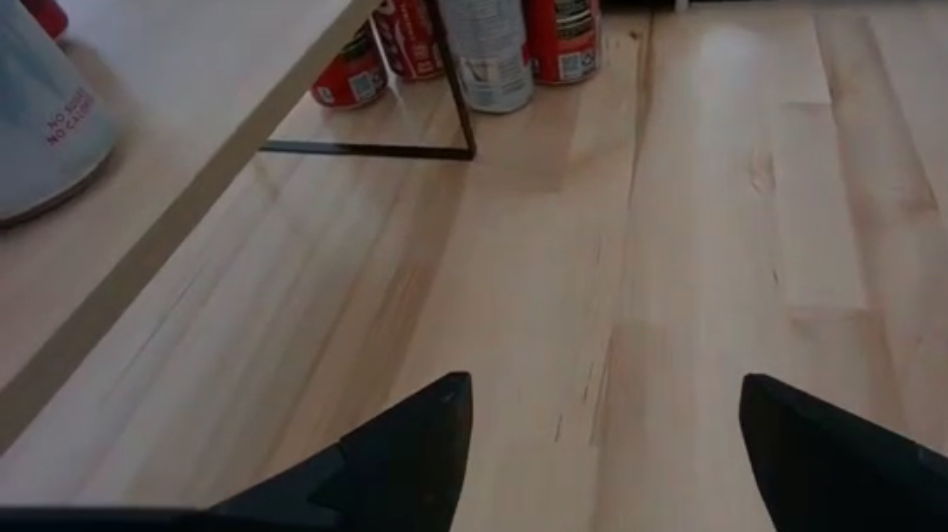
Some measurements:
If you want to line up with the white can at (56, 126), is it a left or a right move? Left.
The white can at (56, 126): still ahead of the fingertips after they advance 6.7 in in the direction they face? No.
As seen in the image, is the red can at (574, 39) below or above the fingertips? Above.
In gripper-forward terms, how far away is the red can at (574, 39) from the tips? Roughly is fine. 37 cm.
